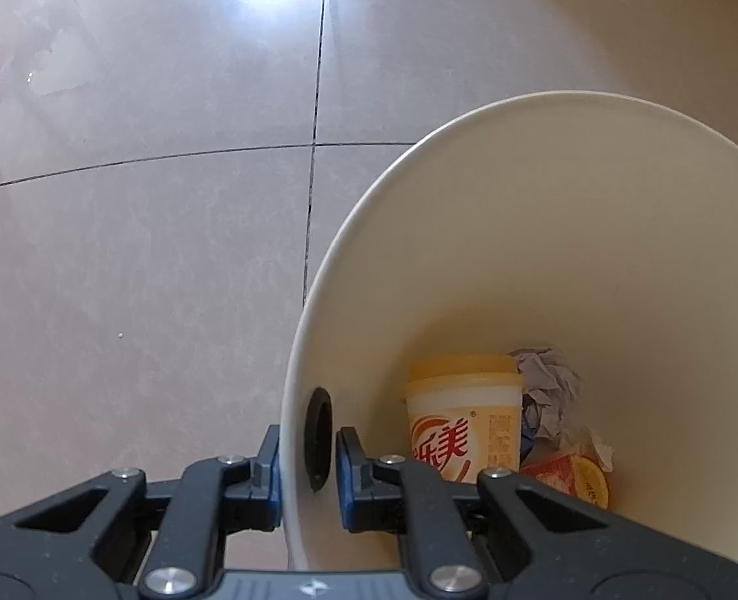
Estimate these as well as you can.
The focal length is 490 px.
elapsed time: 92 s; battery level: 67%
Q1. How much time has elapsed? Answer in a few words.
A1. 92 seconds

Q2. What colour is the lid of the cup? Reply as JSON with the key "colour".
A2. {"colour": "yellow-orange"}

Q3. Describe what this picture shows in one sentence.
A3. A dark robotic gripper is positioned around the rim of a cream-coloured bin that holds a yellow-lidded cup and some crumpled rubbish, on a grey tiled floor.

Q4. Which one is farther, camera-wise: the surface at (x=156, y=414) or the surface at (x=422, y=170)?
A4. the surface at (x=156, y=414)

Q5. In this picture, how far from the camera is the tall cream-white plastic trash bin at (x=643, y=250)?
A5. 20.2 cm

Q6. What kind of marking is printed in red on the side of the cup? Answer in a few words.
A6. Large Chinese characters

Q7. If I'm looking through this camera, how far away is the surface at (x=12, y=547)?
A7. 5.5 cm

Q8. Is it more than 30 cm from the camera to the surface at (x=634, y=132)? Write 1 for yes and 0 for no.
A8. 0

